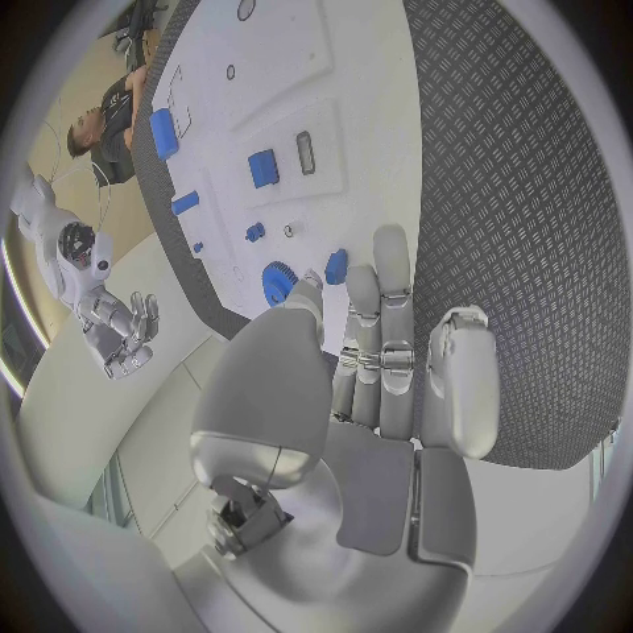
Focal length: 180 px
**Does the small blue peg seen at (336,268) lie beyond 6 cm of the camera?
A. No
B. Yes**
B

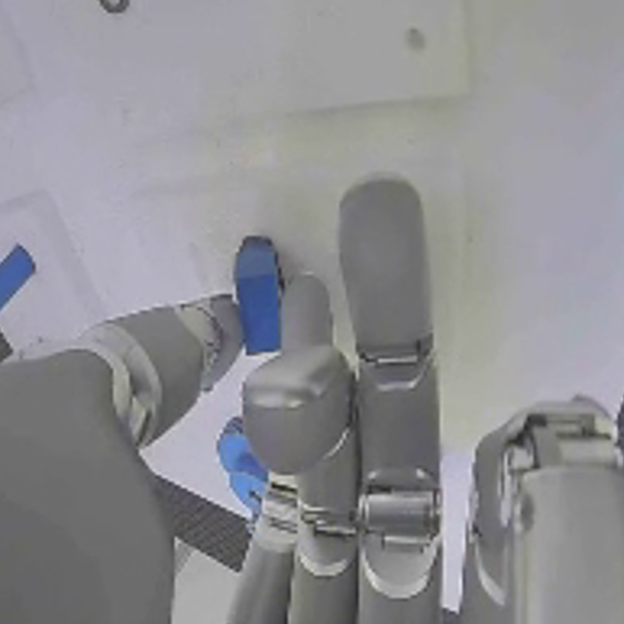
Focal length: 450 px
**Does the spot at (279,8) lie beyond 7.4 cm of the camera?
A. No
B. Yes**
B

